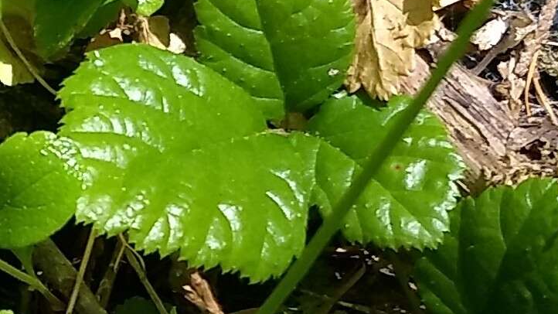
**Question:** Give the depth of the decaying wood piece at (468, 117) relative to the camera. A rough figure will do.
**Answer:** The camera is 18 centimeters from the decaying wood piece at (468, 117).

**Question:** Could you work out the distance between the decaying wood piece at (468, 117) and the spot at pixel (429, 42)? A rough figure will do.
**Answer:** I'd say 1 centimeter.

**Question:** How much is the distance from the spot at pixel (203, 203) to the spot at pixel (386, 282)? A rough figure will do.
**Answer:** Estimated: 3 centimeters.

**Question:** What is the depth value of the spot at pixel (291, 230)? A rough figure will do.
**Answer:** I'd estimate 16 centimeters.

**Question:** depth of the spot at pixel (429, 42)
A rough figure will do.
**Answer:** Depth: 18 centimeters.

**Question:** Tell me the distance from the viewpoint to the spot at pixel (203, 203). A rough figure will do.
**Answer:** The depth is 16 centimeters.

